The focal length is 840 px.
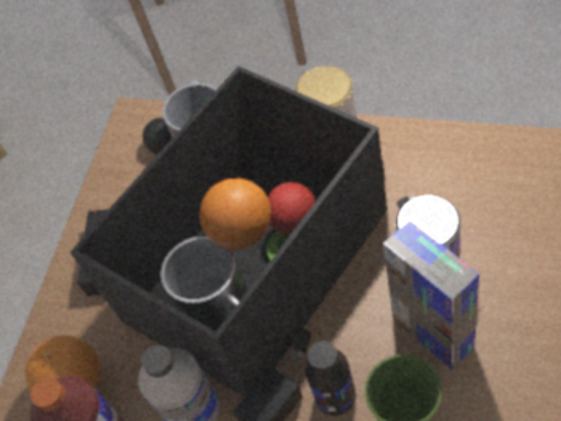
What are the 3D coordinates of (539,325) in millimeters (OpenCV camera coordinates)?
(302, 135, 952)

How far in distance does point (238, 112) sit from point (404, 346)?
35.5 cm

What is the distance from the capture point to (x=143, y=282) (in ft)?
3.423

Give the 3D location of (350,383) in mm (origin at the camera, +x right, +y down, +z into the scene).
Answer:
(75, 186, 895)

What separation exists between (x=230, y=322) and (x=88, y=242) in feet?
0.638

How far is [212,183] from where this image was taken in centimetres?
107.7

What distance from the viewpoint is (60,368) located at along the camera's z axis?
0.948 meters

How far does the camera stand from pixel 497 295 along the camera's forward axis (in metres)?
0.983

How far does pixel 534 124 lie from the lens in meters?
2.168

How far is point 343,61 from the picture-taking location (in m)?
2.400

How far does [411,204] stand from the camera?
37.18 inches

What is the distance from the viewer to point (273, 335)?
3.072 feet

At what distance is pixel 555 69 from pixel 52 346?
1729mm

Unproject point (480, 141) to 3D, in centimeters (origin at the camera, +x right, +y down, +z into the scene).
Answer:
(26.9, -9.3, 111.1)

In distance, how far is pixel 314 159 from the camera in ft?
3.536

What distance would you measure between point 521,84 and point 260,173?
4.392ft

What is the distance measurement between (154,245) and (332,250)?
218 millimetres
